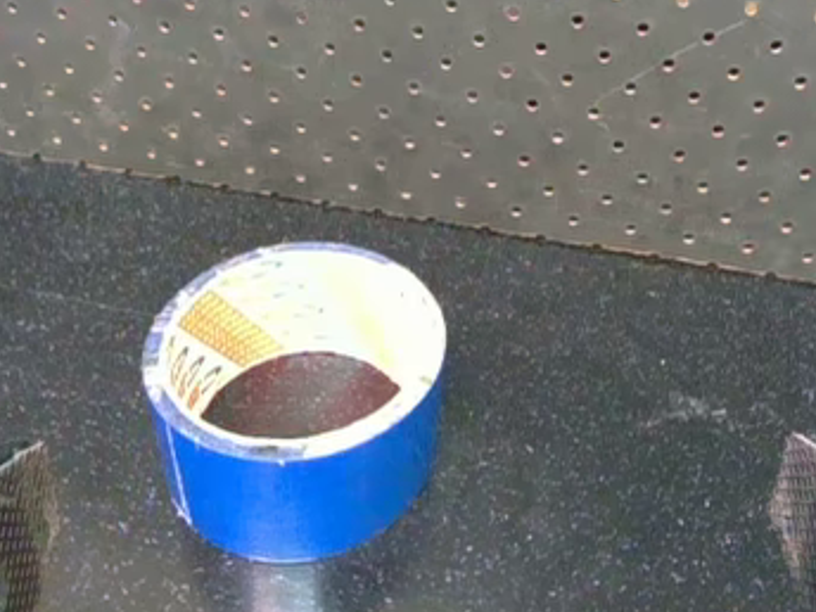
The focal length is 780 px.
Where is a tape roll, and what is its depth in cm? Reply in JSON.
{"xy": [297, 333], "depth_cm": 28.3}
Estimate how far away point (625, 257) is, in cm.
34.9
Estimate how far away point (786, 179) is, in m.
0.318
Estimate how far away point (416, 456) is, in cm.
23.1
